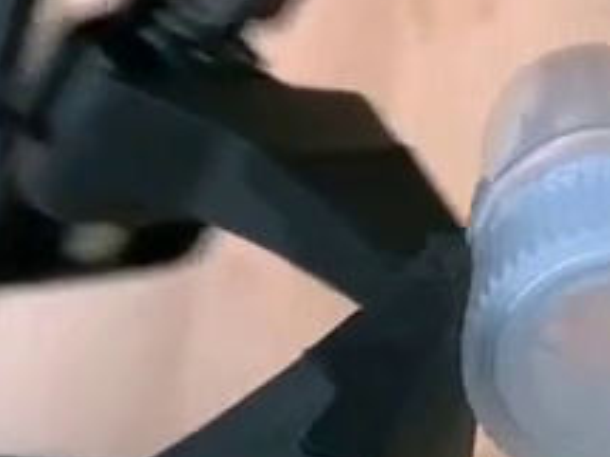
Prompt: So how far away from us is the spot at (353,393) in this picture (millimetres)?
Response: The spot at (353,393) has a depth from the camera of 72 mm.

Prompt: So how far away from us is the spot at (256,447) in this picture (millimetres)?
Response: The spot at (256,447) has a depth from the camera of 66 mm.

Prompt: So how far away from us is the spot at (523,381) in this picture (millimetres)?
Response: The spot at (523,381) has a depth from the camera of 84 mm.

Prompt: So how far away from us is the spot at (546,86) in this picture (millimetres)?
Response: The spot at (546,86) has a depth from the camera of 120 mm.

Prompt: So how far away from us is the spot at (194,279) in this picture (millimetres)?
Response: The spot at (194,279) has a depth from the camera of 447 mm.

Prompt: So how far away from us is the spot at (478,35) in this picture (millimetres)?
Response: The spot at (478,35) has a depth from the camera of 394 mm.

